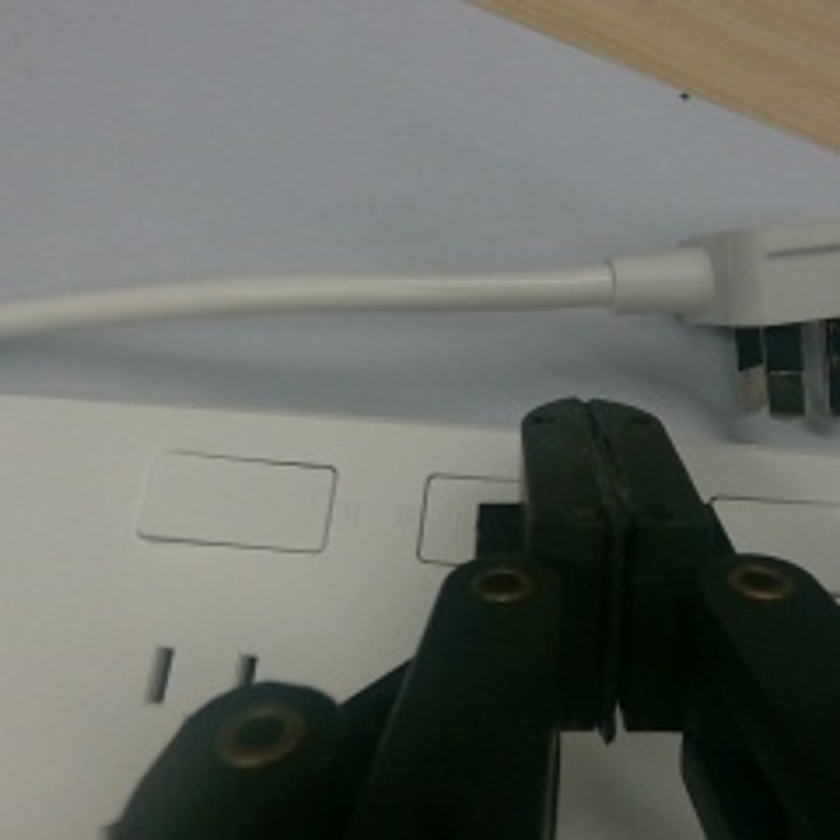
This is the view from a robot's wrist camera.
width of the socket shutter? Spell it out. Fourteen millimetres.
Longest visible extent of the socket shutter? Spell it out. Thirty millimetres.
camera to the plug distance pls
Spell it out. One hundred twenty-one millimetres.
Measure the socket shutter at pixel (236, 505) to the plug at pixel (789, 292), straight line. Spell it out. Ninety-four millimetres.
